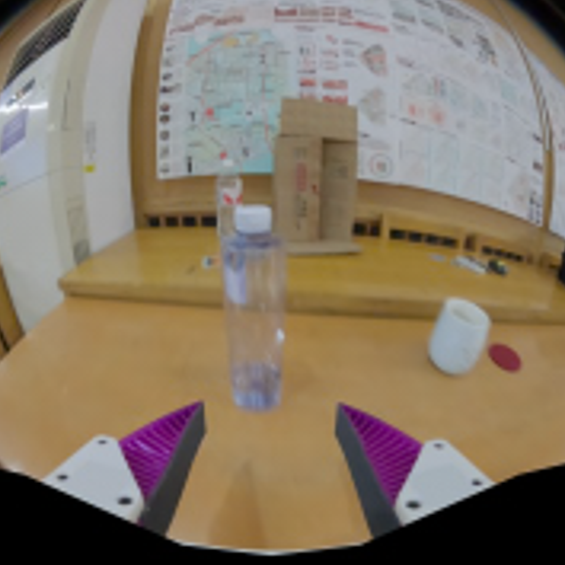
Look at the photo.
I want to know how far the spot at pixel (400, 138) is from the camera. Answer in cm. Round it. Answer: 79 cm
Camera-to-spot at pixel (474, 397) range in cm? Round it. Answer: 32 cm
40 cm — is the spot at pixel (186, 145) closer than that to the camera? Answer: no
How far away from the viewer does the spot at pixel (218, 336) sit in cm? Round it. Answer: 45 cm
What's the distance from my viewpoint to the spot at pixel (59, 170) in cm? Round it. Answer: 51 cm
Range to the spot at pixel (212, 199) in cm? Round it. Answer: 95 cm
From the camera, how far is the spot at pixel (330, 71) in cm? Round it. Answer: 72 cm
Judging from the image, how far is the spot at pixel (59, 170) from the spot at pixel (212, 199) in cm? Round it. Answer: 55 cm
